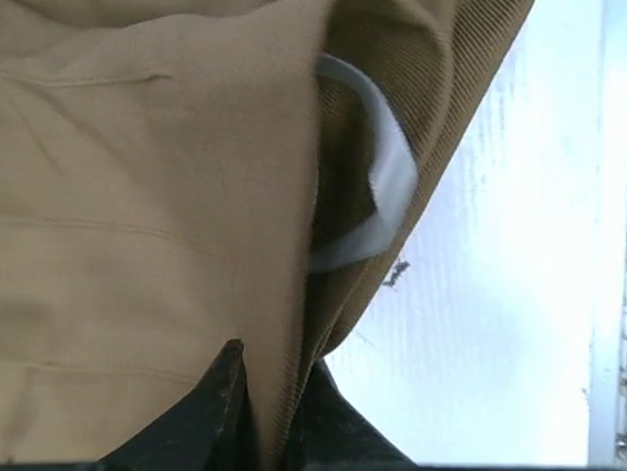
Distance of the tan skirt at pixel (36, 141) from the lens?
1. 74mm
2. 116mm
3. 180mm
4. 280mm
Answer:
3
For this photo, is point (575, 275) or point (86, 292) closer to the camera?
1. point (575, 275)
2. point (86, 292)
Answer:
2
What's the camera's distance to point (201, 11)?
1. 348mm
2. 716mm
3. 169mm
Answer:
3
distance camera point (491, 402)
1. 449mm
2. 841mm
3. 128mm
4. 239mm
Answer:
4
